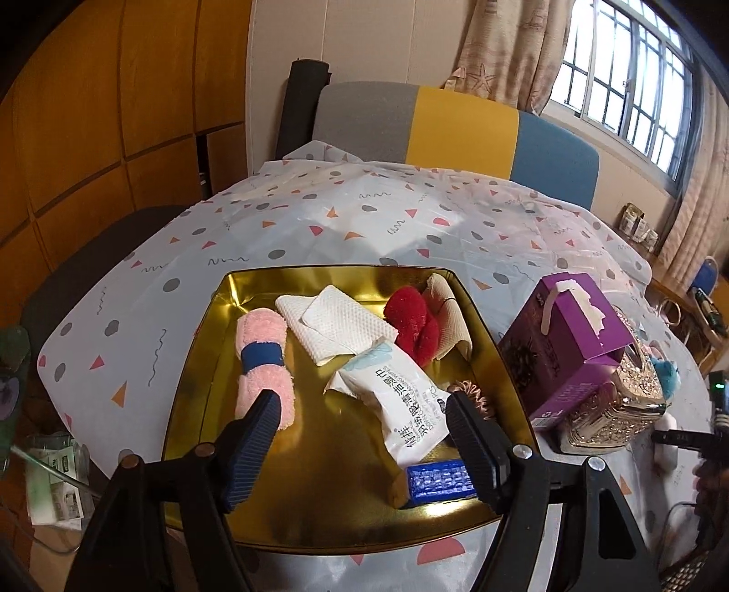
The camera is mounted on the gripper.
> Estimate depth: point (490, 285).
41.3 centimetres
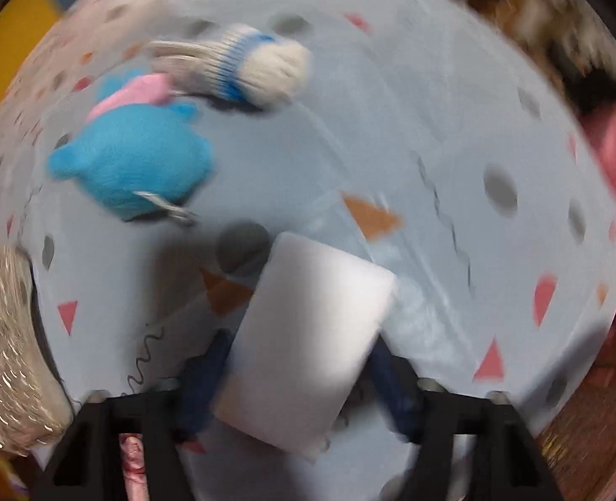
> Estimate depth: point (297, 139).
14.2 centimetres
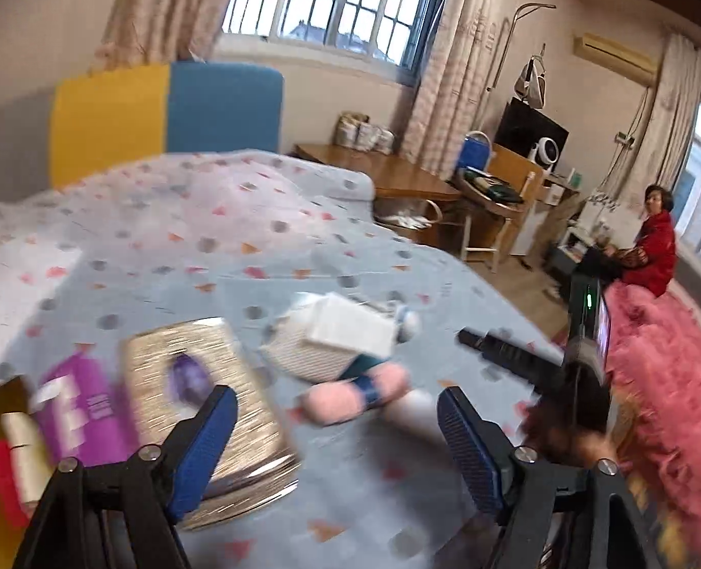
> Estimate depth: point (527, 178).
176.6 centimetres
